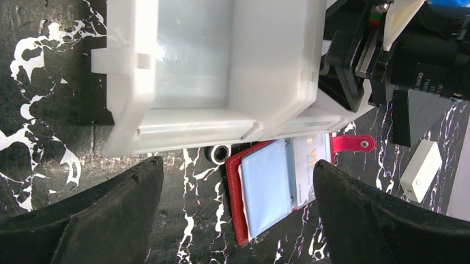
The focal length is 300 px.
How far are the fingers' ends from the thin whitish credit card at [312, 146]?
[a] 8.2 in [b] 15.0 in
[a] 8.2 in

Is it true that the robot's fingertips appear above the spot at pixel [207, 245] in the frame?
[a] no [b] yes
[b] yes

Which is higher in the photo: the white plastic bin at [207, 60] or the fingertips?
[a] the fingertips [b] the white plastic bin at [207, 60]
[b] the white plastic bin at [207, 60]

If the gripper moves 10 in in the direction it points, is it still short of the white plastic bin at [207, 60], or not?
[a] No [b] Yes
[a] No

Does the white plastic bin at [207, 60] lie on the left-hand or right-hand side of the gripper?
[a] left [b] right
[a] left

